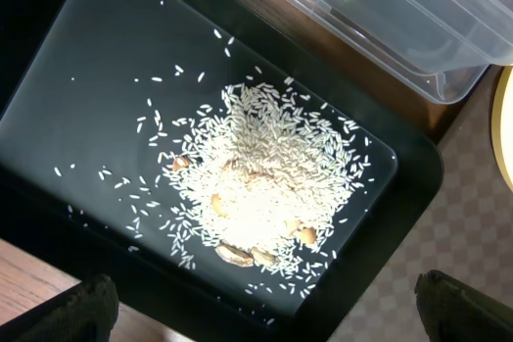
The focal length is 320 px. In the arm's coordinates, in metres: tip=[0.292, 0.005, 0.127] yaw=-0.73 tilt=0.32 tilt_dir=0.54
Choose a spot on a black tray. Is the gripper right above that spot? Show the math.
Black tray: pixel (98, 50)
Going straight down, the gripper lands at: (246, 197)
Offset right in the image ~ -0.095 m
Offset up in the image ~ 0.097 m
Image right, in the arm's axes = (cos(yaw), sin(yaw)) = (cos(-0.73), sin(-0.73)) = (0.745, -0.667)
Image up, in the arm's axes = (-sin(yaw), cos(yaw)) = (0.667, 0.745)
Move = offset right * image right + offset up * image up = -0.095 * (0.745, -0.667) + 0.097 * (0.667, 0.745) = (-0.006, 0.136) m
New position = tip + move = (0.292, 0.005) + (-0.006, 0.136) = (0.286, 0.141) m
Length of the move = sqrt((-0.006)**2 + 0.136**2) = 0.136 m
Lined up (within 0.02 m)? 0.136 >= 0.02, so no
